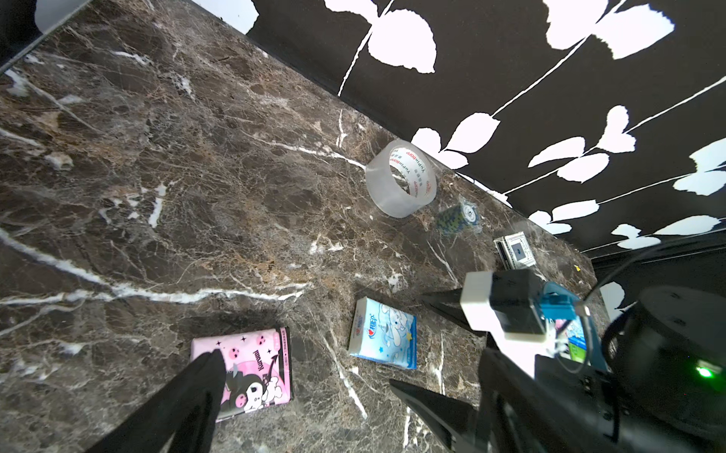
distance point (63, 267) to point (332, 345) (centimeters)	21.9
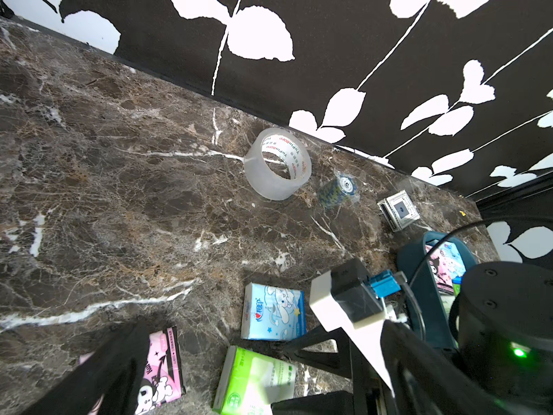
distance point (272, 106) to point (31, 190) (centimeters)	36.7
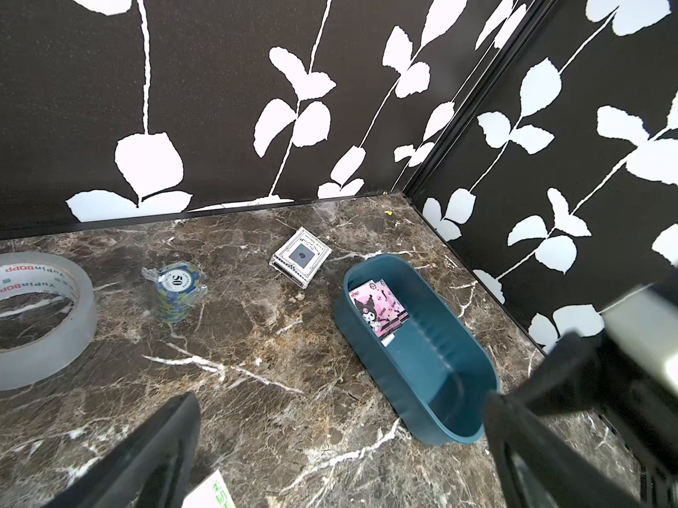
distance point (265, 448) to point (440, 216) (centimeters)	70.5
